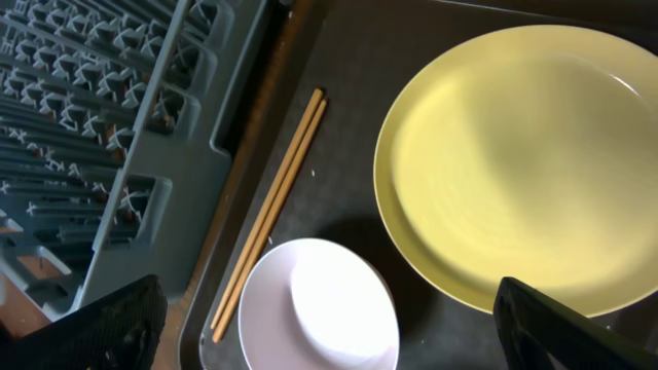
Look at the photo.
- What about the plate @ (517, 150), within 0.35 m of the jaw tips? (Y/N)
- Y.
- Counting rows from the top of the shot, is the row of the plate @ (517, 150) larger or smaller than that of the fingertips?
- Smaller.
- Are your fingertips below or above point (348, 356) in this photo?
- Above.
